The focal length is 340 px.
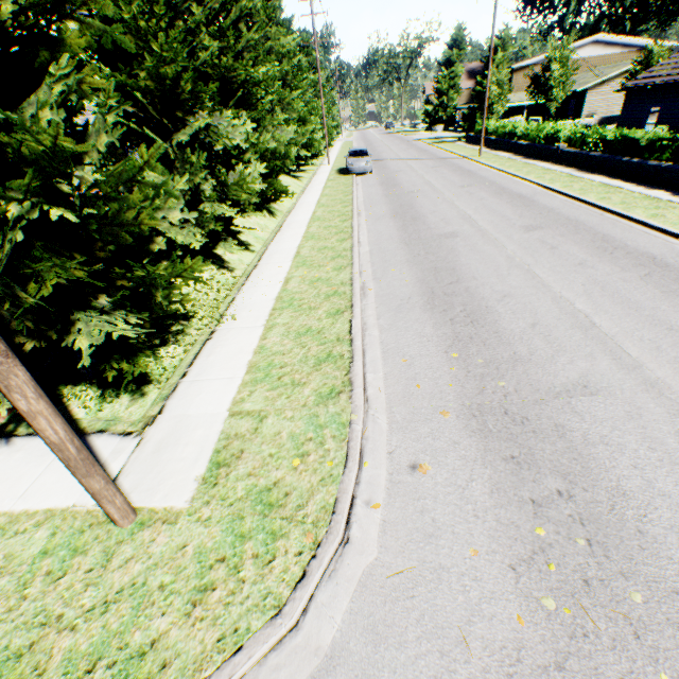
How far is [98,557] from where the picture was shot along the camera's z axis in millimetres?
3623

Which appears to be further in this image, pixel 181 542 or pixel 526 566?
pixel 181 542

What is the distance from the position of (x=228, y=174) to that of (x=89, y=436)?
333 inches

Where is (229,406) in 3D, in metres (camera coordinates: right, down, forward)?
(-1.74, 1.07, 5.39)

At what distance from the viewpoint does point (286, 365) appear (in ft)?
20.2

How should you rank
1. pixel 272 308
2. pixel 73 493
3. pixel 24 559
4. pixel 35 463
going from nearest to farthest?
pixel 24 559
pixel 73 493
pixel 35 463
pixel 272 308

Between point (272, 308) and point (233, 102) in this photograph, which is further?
point (233, 102)

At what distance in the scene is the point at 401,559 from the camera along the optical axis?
11.0ft

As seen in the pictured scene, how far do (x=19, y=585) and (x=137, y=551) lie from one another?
1.15 meters

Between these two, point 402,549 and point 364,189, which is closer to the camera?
point 402,549

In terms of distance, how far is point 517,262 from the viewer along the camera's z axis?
9.09 metres

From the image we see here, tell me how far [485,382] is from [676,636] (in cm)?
318

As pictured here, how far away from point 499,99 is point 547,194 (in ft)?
89.4

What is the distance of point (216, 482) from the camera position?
13.9 ft

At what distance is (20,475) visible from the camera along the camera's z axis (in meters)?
4.67

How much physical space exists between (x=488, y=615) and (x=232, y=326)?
257 inches

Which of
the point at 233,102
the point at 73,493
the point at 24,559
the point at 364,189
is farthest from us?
the point at 364,189

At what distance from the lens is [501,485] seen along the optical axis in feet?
12.8

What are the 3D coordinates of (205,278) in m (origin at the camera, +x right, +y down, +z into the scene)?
(-3.85, -1.75, 9.75)

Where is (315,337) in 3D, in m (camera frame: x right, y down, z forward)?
(-0.48, -0.03, 6.82)

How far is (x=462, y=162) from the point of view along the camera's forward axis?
2519 centimetres

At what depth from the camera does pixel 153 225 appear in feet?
15.6

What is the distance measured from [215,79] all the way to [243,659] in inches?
603
